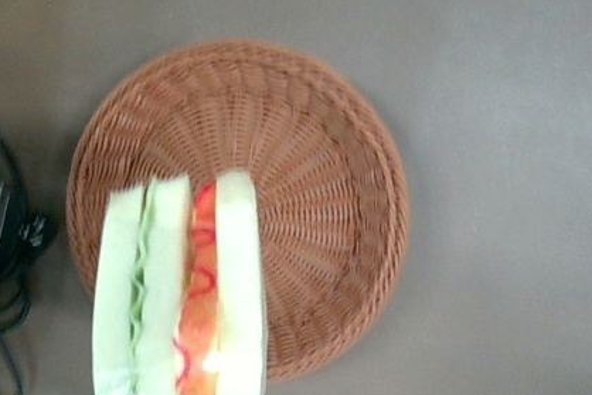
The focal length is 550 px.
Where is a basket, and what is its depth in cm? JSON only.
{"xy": [255, 106], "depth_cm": 47.0}
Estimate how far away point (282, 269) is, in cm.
50.6
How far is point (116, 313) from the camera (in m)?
0.160
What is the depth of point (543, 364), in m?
0.513
